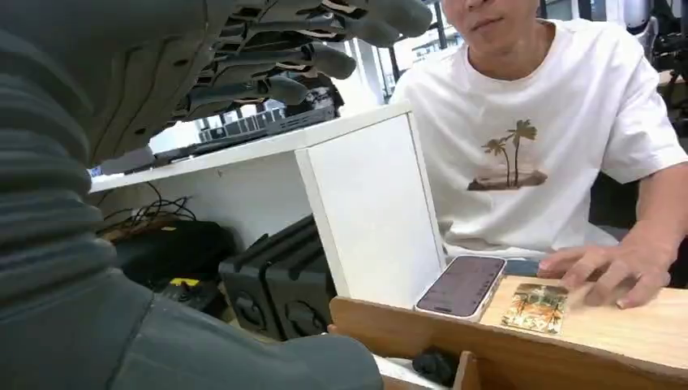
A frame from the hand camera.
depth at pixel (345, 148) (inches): 13
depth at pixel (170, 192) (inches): 30
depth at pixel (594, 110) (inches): 18
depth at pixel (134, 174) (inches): 21
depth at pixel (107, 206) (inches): 35
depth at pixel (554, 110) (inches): 18
